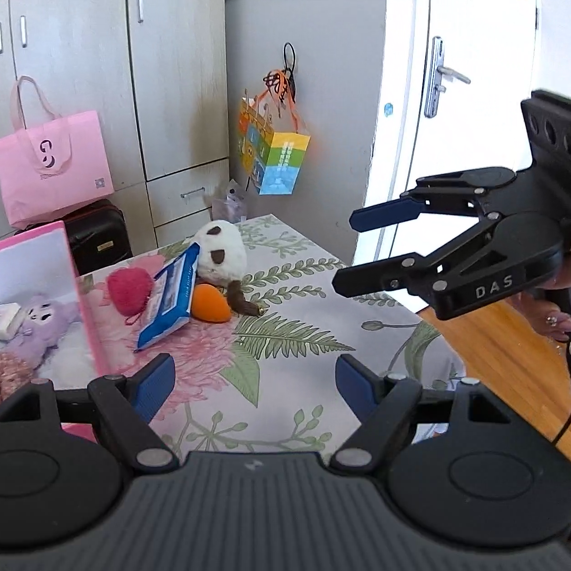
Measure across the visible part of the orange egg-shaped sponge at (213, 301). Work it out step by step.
Real span ≈ 4.1 cm
Endpoints: (209, 323), (216, 287)
Span in the image = √((216 − 209)² + (323 − 287)²) = 37 px
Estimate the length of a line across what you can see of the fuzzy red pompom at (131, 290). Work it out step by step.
Real span ≈ 5.9 cm
Endpoints: (112, 304), (152, 277)
Span in the image = √((152 − 112)² + (304 − 277)²) = 48 px
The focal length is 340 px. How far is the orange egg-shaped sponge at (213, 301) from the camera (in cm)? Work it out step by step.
Distance from the camera = focal length × real span / span in the image = 340 × 4.1 / 37 = 37.7 cm
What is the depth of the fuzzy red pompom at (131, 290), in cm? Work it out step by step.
Distance from the camera = focal length × real span / span in the image = 340 × 5.9 / 48 = 41.8 cm
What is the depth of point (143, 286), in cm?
39.8
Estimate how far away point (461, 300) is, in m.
0.132
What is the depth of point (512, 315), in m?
1.280
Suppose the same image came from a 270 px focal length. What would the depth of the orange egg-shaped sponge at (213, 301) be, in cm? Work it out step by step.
Distance from the camera = focal length × real span / span in the image = 270 × 4.1 / 37 = 29.9 cm
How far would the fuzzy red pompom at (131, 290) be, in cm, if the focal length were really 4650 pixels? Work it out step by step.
Distance from the camera = focal length × real span / span in the image = 4650 × 5.9 / 48 = 571.6 cm
